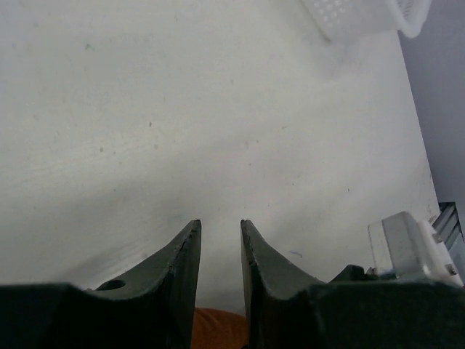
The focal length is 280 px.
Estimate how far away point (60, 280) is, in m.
0.183
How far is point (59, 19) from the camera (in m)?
0.198
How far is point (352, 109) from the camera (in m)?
0.421
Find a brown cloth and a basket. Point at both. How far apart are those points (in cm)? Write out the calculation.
Brown cloth: pixel (216, 329), depth ≈ 21.4 cm
Basket: pixel (343, 19), depth ≈ 35.0 cm
Gap across the image ≈ 34.5 cm
Depth gap = 35.0 - 21.4 = 13.6 cm
Distance = sqrt(gap across the image^2 + depth gap^2) = sqrt(34.5^2 + 13.6^2) = 37.1 cm
